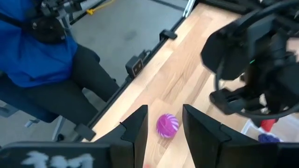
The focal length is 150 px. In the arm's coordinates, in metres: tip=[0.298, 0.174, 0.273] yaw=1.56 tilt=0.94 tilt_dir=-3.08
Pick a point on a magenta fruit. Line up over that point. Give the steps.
Magenta fruit: at (167, 125)
Going straight down, the gripper lands at: (165, 159)
Offset right in the image ~ 0.006 m
Offset up in the image ~ 0.063 m
Image right, in the arm's axes = (cos(yaw), sin(yaw)) = (cos(1.56), sin(1.56)) = (0.011, 1.000)
Image up, in the arm's axes = (-sin(yaw), cos(yaw)) = (-1.000, 0.011)
Move = offset right * image right + offset up * image up = 0.006 * (0.011, 1.000) + 0.063 * (-1.000, 0.011) = (-0.063, 0.007) m
Goal = tip + move = (0.298, 0.174) + (-0.063, 0.007) = (0.235, 0.181) m
Distance to move = sqrt((-0.063)**2 + 0.007**2) = 0.063 m
Already lined up (within 0.02 m)? 0.063 >= 0.02, so no
